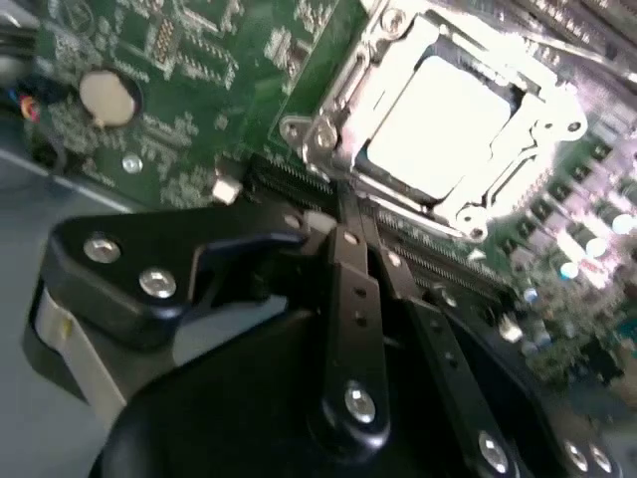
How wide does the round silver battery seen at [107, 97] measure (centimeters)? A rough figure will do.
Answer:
2 centimeters
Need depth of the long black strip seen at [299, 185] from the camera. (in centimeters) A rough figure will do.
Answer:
17 centimeters
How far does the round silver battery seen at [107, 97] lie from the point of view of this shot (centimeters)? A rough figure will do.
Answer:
15 centimeters
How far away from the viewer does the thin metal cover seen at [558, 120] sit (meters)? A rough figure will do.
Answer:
0.15 meters
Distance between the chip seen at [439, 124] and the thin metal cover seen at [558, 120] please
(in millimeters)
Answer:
46 millimeters
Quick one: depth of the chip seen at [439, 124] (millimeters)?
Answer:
145 millimeters
